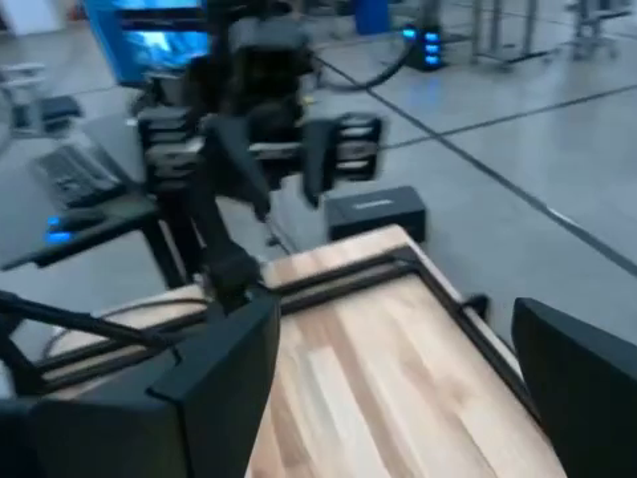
(1) What's the camera's distance to the spot at pixel (483, 186)? In meters, please. Tell me briefly.
Solution: Estimated at 2.83 meters.
(2) How do the spot at pixel (282, 60) and the spot at pixel (612, 240) compare, which is closer to the camera? Answer in a sentence.
Solution: The spot at pixel (282, 60) is closer to the camera.
(3) Which is the more distant of the spot at pixel (635, 71) and the spot at pixel (613, 33)? Answer in a sentence.
Solution: I'd go with the spot at pixel (613, 33).
(4) Tell me the distance from the viewpoint to the spot at pixel (577, 173). In meters, please. Tell me briefly.
Solution: Somewhere near 2.82 meters.
